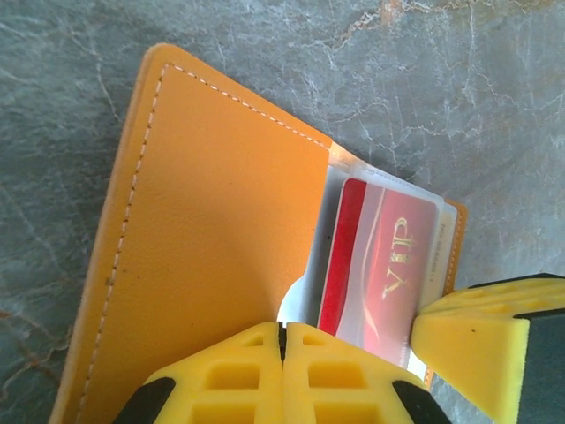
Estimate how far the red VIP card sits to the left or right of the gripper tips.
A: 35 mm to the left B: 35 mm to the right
B

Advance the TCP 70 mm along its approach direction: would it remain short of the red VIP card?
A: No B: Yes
A

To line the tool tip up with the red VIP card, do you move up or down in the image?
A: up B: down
A

